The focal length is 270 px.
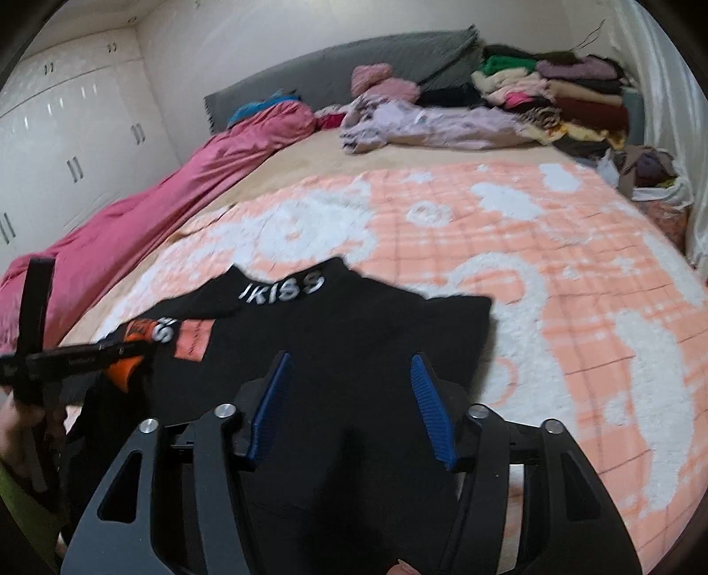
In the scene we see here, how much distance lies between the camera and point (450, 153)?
56.0 cm

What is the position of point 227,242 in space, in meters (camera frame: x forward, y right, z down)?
(0.439, -0.221, -0.085)

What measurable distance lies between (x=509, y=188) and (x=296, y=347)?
39.4 cm

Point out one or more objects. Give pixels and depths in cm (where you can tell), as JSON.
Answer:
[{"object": "long pink blanket", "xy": [155, 195], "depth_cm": 67.3}, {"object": "collar", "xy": [283, 290], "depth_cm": 25.3}, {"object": "grey headboard", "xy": [317, 74], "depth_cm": 145.5}, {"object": "orange-and-white quilt", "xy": [553, 288], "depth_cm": 19.4}, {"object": "rumpled lilac garment", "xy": [434, 124]}]

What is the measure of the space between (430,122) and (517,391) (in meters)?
0.827

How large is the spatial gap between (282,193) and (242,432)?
1.895ft

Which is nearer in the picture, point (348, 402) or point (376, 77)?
point (348, 402)

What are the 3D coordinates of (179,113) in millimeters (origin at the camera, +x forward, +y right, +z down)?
(1831, -1694, -1733)

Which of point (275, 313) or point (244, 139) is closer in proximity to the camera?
point (275, 313)

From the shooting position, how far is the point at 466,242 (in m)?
0.276

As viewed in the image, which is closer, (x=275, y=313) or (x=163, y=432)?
(x=163, y=432)

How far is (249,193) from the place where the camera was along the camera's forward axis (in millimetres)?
692

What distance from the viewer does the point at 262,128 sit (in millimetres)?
1119

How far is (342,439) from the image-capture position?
140 millimetres

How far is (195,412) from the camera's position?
0.557ft

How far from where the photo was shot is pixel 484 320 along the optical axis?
16.9 cm

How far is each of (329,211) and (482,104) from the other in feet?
4.426

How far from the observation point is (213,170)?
2.641 ft
